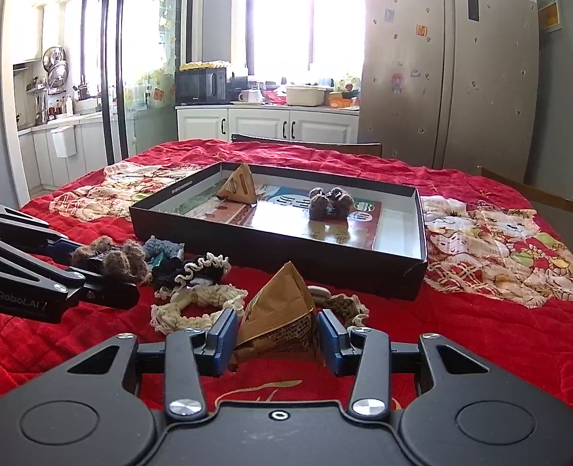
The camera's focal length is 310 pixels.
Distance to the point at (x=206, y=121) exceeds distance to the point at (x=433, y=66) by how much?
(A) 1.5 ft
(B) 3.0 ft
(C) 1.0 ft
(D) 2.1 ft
(B)
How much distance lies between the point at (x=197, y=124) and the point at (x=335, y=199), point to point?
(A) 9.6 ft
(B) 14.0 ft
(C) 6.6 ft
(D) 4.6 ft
(C)
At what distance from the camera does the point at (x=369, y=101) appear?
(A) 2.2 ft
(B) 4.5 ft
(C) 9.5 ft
(B)
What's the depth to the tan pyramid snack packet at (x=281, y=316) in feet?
0.4 ft.
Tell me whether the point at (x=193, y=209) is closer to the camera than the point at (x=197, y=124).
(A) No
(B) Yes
(B)
